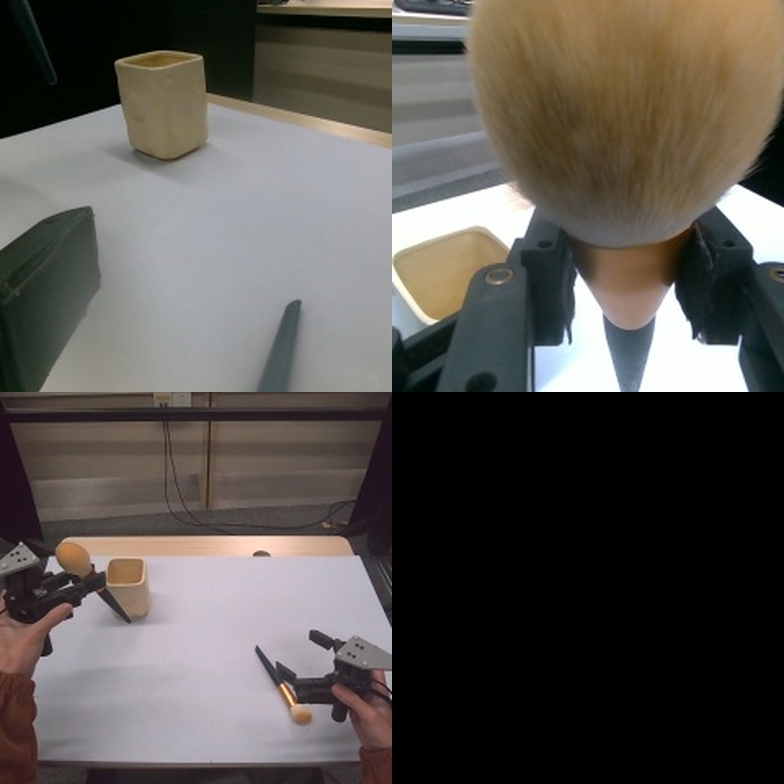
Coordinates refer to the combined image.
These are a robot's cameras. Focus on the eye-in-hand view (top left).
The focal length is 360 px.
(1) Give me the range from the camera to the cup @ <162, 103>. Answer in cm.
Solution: around 38.7 centimetres
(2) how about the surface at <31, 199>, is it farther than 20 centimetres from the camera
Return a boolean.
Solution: true
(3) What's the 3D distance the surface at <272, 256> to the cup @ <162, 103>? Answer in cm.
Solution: around 21.1 centimetres
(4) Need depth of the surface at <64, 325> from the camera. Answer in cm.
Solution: around 7.8 centimetres
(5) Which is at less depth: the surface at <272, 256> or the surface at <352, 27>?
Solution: the surface at <272, 256>
